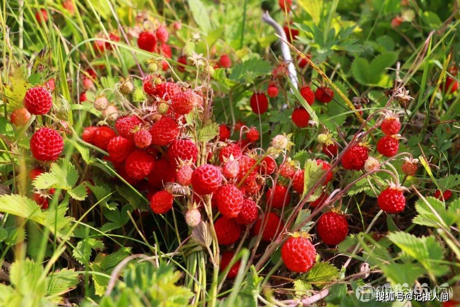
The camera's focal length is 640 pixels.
Input: Please estimate how far the wild strawberry at (298, 253) lies from the spot at pixel (16, 98). No need to be exact.
Output: 14 cm.
Input: Is the spot at pixel (102, 105) more remote from the camera than the wild strawberry at (298, 253)? Return a boolean.
Output: True
Input: The spot at pixel (385, 144) to the spot at pixel (231, 168), how far? No need to be exact.
Output: 6 cm.
Input: Estimate how far from the lens the spot at pixel (231, 168) is. No need to be exact.
Output: 26 cm.
Input: I'd like the distance from the camera to the spot at pixel (385, 144). No need to be exact.
Output: 26 cm.
Input: Has the spot at pixel (16, 98) got more than 19 cm of space between it and the camera? Return a boolean.
Output: True
